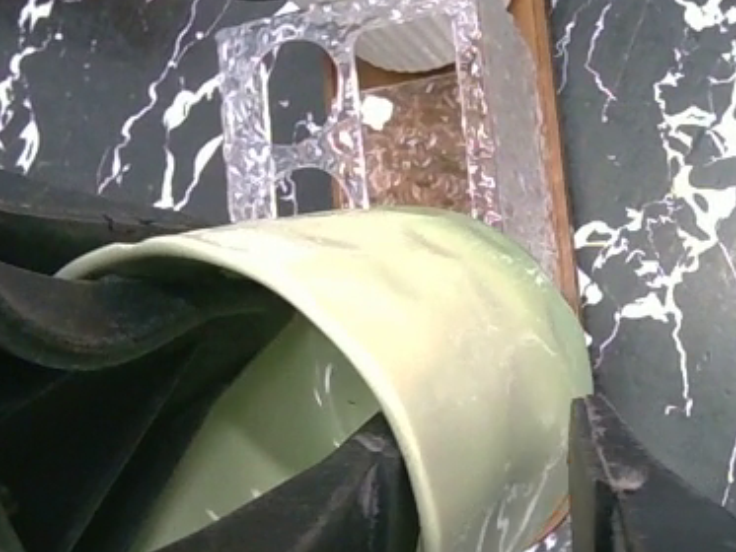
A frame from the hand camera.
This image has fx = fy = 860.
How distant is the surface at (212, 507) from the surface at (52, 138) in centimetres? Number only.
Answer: 34.3
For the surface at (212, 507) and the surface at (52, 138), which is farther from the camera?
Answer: surface at (52, 138)
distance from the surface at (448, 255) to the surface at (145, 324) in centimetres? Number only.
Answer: 5.3
